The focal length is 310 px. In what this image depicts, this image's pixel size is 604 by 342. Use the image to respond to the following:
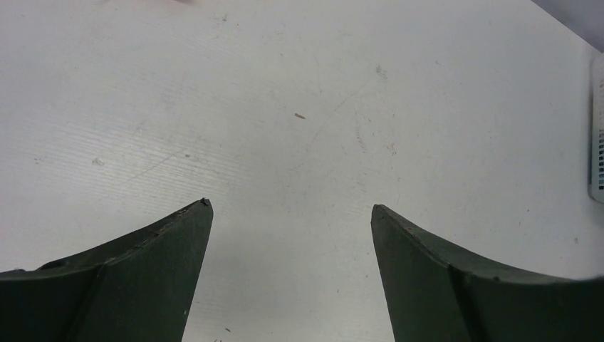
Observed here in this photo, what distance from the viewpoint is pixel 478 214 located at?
429mm

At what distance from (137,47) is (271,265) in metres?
0.241

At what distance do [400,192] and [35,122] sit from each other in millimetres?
368

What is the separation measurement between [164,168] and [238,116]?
0.286 feet

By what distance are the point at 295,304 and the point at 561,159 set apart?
1.699 ft

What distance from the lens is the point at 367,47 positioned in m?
0.381

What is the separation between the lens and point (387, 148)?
1.240ft

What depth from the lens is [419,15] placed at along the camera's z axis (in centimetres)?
42.1

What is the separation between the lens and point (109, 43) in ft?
0.889

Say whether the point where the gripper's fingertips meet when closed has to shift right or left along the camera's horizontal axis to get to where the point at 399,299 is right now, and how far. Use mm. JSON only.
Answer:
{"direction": "right", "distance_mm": 40}

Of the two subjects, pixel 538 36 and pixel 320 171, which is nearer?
pixel 320 171

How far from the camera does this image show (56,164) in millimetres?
248

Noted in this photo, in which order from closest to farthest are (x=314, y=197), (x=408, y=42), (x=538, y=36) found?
(x=314, y=197) → (x=408, y=42) → (x=538, y=36)

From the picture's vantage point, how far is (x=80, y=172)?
0.254 meters

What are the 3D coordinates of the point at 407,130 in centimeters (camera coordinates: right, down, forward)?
(13.7, -5.7, 39.3)

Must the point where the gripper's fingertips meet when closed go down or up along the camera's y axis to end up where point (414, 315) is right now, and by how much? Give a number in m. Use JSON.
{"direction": "down", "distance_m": 0.026}

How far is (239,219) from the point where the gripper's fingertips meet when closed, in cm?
16.3

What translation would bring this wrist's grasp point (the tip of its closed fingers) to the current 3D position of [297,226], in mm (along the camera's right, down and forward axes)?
(2, 37, 173)

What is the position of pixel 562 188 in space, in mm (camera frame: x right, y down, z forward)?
(441, 23, 512)

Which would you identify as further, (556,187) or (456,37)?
(556,187)

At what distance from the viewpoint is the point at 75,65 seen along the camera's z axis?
25.9 centimetres

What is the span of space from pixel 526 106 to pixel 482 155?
0.144 meters

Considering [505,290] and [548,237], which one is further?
[548,237]

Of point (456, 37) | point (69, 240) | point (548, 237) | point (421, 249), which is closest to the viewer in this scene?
point (421, 249)

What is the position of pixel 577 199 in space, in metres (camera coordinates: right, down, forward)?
(0.478, 0.042, 0.525)

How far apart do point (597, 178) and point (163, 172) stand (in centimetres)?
68.4

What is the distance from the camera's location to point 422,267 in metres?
0.088
